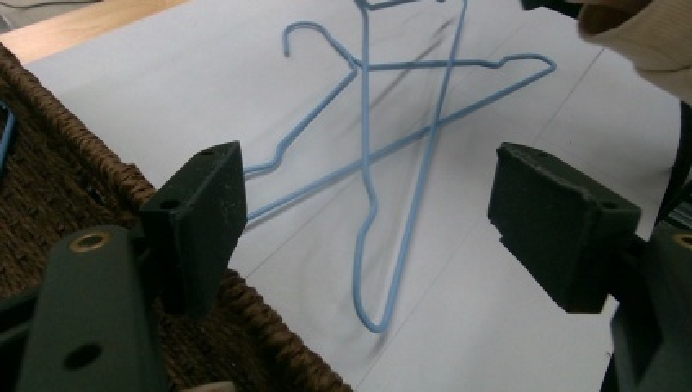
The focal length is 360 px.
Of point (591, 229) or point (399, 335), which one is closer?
point (591, 229)

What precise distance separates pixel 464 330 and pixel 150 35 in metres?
0.392

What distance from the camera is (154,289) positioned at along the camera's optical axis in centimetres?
7.5

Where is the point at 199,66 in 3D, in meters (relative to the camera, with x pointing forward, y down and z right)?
(0.337, -0.124, -0.140)

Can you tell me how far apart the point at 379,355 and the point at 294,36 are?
0.323 metres

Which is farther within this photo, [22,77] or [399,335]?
[399,335]

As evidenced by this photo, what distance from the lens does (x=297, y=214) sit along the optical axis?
254 millimetres

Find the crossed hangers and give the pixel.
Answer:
(384, 154)

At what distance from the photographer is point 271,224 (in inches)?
9.74

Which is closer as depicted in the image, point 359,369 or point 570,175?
point 570,175

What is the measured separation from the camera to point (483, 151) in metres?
0.308

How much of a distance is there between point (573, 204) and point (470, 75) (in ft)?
1.071

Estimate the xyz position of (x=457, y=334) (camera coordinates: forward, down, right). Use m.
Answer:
(0.216, 0.084, 0.068)

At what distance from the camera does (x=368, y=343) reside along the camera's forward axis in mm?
208

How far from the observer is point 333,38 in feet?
1.257

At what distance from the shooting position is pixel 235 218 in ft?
0.334

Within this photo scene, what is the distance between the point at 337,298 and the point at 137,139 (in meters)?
0.201

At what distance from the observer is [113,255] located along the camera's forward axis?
6.7 cm
